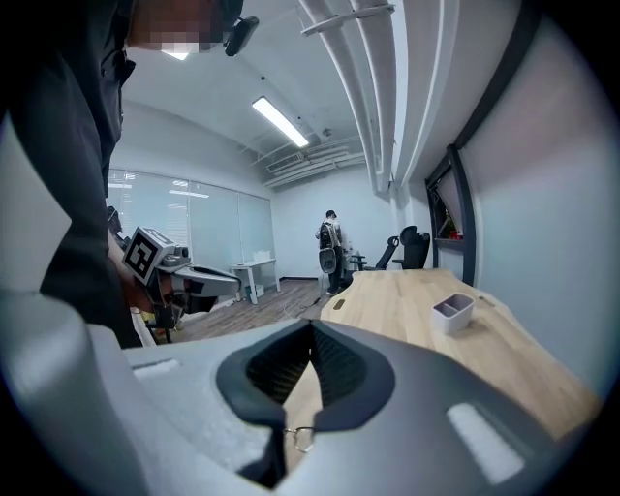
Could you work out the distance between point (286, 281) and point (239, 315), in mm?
2079 mm.
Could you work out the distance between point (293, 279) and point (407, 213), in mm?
3371 mm.
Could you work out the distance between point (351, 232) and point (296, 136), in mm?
2396 mm.
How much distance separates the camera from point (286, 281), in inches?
164.7 in.
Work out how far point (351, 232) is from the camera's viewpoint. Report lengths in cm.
349.6 cm.
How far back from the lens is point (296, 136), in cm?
221.5 cm.
